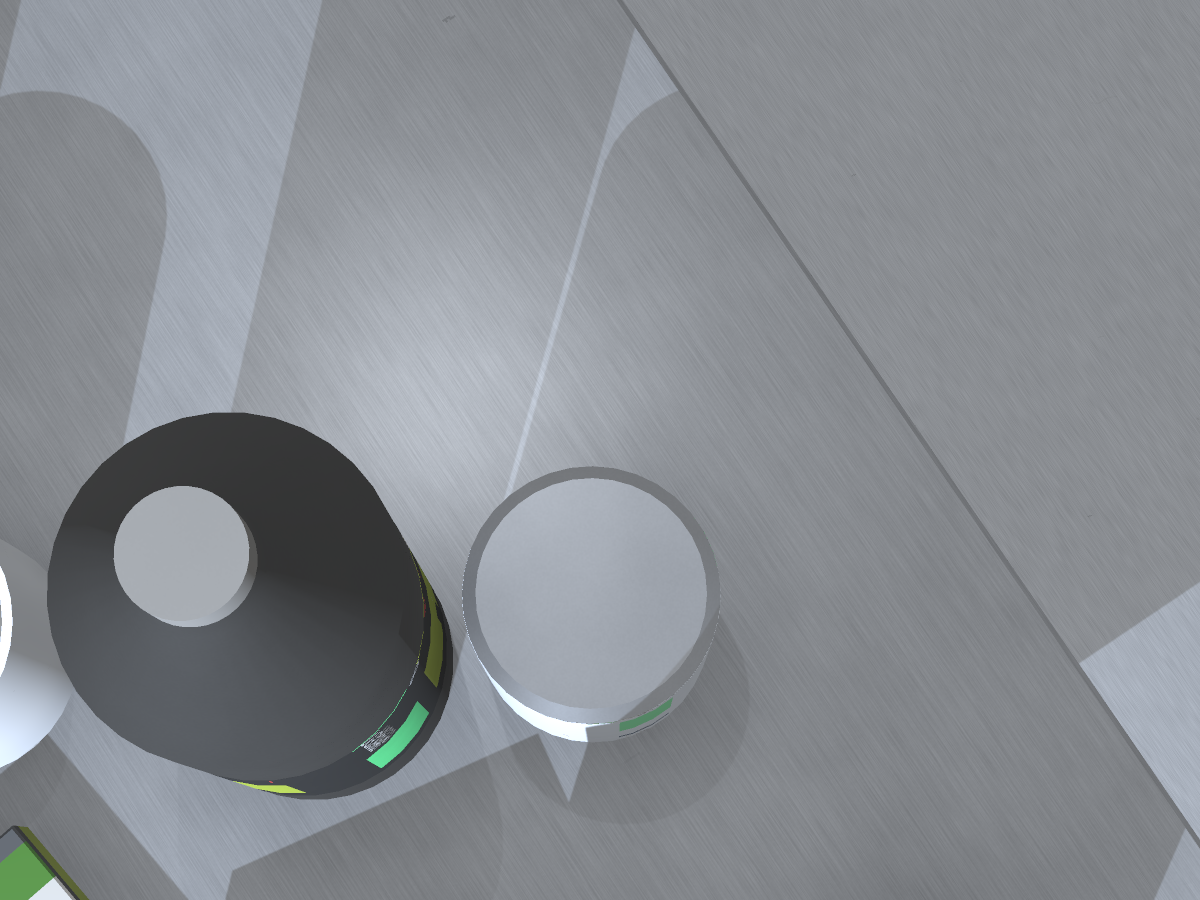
**Depth-wise, the bottle at column 249, row 609 or pixel column 925, row 559: which comes first?**
the bottle at column 249, row 609

**Depth-wise, pixel column 225, row 577 or pixel column 427, row 627: which comes first?**
pixel column 225, row 577

**The can at column 591, row 602 — depth? Give it in centimetres.**
roughly 88.8 cm

**Determine whether pixel column 673, row 500 is located at a distance greater than 50 cm from the camera. Write 1 for yes and 0 for no.**
1

**How far does pixel column 42, row 536 lie from the point of view of this shot? Give it in centimetres.**
roughly 100.3 cm

**what's the real distance the bottle at column 249, row 609 to pixel column 673, row 500
Give it in centimetres.**
roughly 21.0 cm

**Calculate the distance from the can at column 591, row 602 to pixel column 491, row 452. Give it in centimetres.**
roughly 12.9 cm

